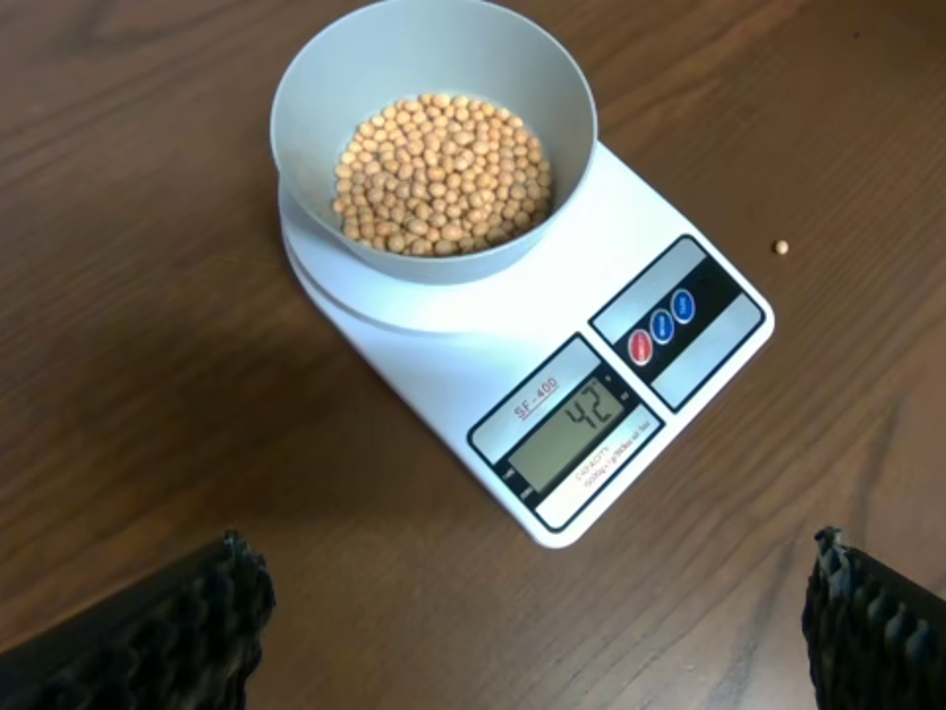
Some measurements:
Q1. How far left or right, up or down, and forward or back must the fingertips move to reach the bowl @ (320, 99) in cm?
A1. 8.8 centimetres to the left / 5.2 centimetres up / 20.0 centimetres forward

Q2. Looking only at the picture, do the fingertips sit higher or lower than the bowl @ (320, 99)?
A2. Lower

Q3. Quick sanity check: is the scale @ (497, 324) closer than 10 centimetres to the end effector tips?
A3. No

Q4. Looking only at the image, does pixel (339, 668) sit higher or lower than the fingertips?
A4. Lower

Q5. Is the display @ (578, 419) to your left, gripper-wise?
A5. No

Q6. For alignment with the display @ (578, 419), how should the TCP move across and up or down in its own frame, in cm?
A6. 1.5 centimetres to the right / 7.1 centimetres down

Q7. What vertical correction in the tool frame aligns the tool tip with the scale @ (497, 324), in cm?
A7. 3.7 centimetres down

